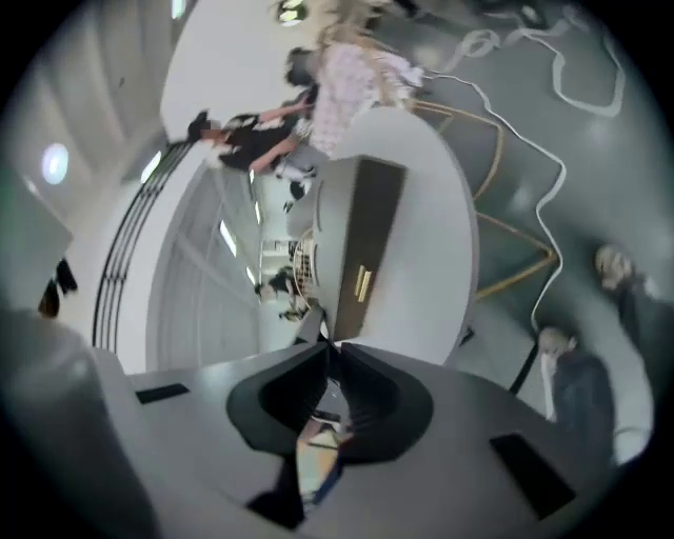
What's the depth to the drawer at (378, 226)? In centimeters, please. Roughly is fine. around 15 cm
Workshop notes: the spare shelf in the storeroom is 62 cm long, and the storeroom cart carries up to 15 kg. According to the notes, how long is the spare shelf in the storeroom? The spare shelf in the storeroom is 62 cm long.
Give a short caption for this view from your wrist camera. Gripper facing a grey box on a round white table
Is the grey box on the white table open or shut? Shut
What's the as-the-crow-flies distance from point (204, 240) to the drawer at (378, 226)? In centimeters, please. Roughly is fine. around 378 cm
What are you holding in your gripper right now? Nothing that can be seen
